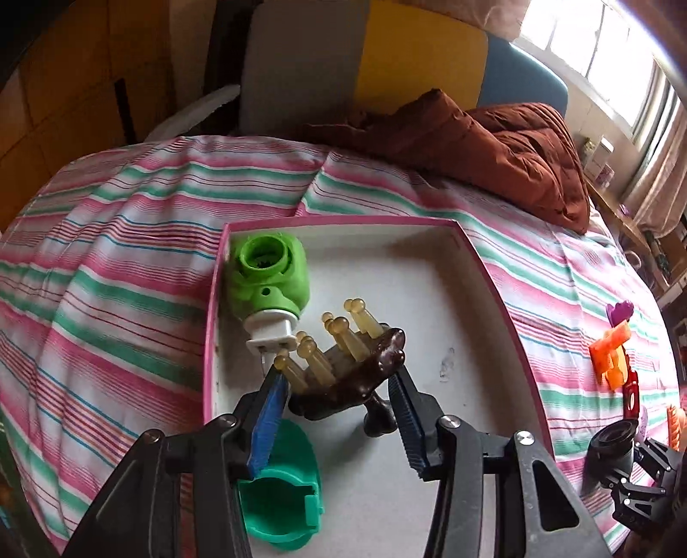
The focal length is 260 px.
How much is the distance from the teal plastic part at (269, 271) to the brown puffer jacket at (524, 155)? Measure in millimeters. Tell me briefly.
Roughly 443 mm in a straight line.
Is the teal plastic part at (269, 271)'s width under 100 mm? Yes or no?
yes
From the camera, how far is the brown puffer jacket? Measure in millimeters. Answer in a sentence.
The camera is 305 mm from the brown puffer jacket.
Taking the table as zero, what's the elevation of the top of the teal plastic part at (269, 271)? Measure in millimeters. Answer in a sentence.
Its top is 43 mm up.
